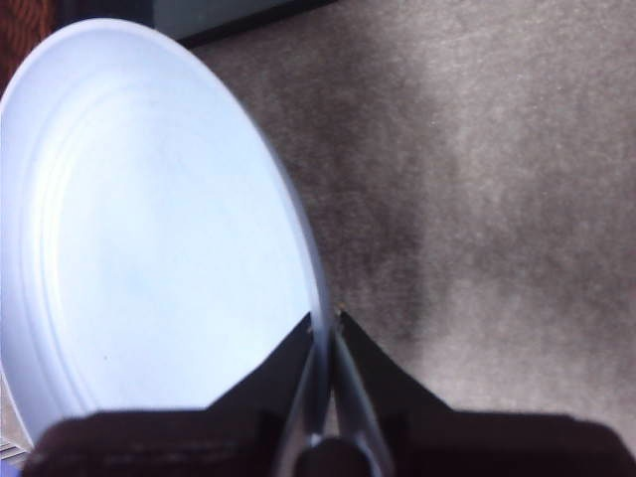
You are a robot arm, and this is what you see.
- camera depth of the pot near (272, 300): no pot visible
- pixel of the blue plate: (150, 238)
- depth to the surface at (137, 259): 19 cm
